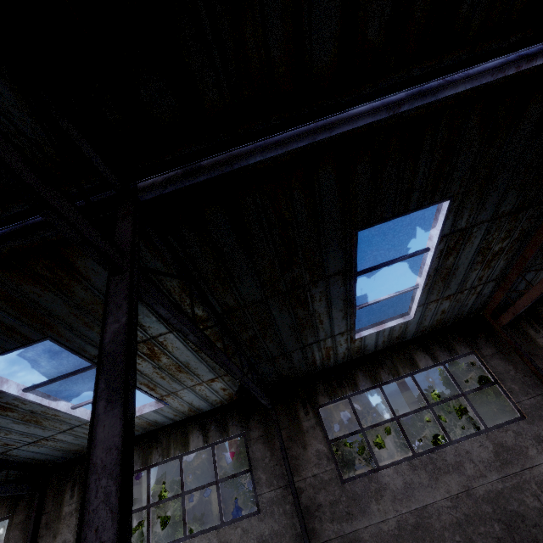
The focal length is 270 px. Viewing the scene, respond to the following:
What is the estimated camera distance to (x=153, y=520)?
2292 cm

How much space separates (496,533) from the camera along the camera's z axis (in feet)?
21.6

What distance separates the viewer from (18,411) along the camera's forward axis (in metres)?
6.54

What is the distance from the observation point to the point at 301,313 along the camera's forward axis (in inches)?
262

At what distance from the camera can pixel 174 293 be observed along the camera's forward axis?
511 centimetres

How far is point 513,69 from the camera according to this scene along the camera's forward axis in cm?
347

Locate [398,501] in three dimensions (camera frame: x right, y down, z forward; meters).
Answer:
(3.37, 6.12, 7.21)

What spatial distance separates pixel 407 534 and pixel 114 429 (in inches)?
344

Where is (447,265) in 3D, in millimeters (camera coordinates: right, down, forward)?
(4425, -139, 6824)

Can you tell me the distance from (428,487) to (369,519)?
1.80m

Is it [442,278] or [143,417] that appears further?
[143,417]

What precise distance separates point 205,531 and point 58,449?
207 inches

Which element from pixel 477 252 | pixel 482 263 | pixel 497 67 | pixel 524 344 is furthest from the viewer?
pixel 524 344

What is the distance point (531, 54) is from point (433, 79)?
4.18 feet

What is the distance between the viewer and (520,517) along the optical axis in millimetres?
6641

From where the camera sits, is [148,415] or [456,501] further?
[148,415]

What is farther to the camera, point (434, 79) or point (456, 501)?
point (456, 501)

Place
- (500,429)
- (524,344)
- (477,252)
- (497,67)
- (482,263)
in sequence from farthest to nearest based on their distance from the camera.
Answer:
1. (524,344)
2. (500,429)
3. (482,263)
4. (477,252)
5. (497,67)

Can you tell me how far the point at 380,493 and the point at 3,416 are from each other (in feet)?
32.1

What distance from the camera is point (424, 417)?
23.8 meters

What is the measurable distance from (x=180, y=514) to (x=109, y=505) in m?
31.1

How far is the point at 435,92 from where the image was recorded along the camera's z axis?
11.3 feet

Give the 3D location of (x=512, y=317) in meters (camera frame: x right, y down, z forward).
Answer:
(7.38, 1.42, 8.33)
